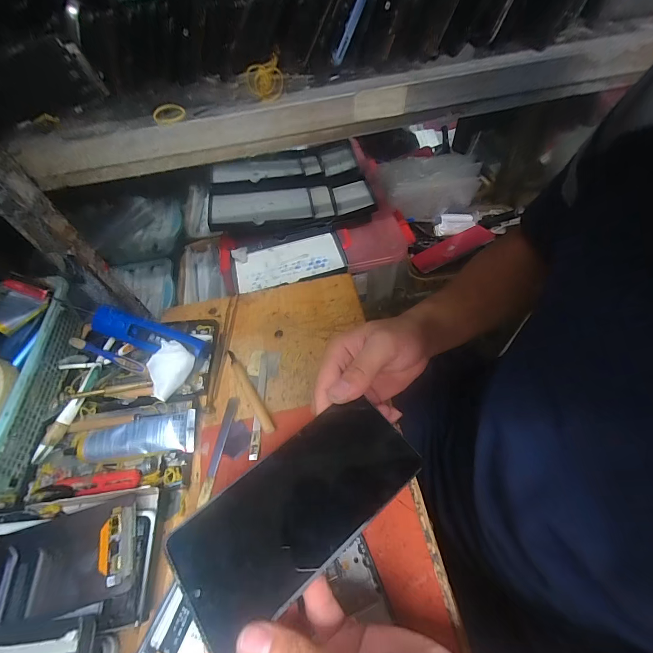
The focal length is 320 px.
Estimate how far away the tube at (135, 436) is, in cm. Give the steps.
Opposite edges: (75, 444), (195, 430)
Real span across the view ≈ 13.0 cm
Apparent span = √((195 - 75)² + (444 - 430)²) = 121 px
Depth = focal length · real span / apparent span = 320 · 13.0 / 121 = 34.4 cm
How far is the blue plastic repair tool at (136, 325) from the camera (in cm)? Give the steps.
Opposite edges: (91, 317), (207, 353)
Real span across the view ≈ 14.9 cm
Apparent span = √((207 - 91)² + (353 - 317)²) = 121 px
Depth = focal length · real span / apparent span = 320 · 14.9 / 121 = 39.4 cm
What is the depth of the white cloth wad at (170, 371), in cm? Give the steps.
Opposite edges: (185, 347), (152, 395)
Real span across the view ≈ 6.7 cm
Apparent span = √((185 - 152)² + (395 - 347)²) = 58 px
Depth = focal length · real span / apparent span = 320 · 6.7 / 58 = 37.0 cm
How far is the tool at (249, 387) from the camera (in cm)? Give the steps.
Opposite edges: (229, 350), (271, 432)
Real span across the view ≈ 10.9 cm
Apparent span = √((271 - 229)² + (432 - 350)²) = 92 px
Depth = focal length · real span / apparent span = 320 · 10.9 / 92 = 37.9 cm
